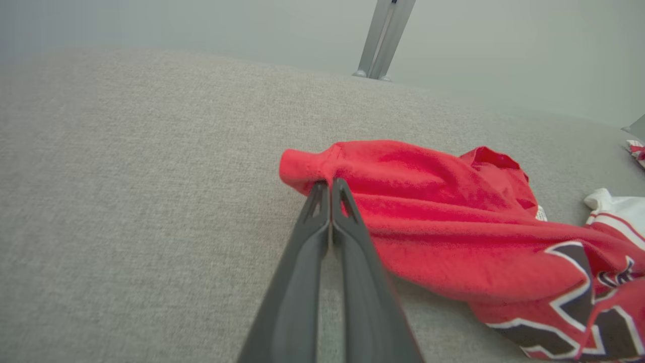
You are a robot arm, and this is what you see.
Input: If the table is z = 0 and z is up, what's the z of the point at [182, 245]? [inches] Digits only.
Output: 0.0
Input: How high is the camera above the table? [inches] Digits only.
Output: 6.0
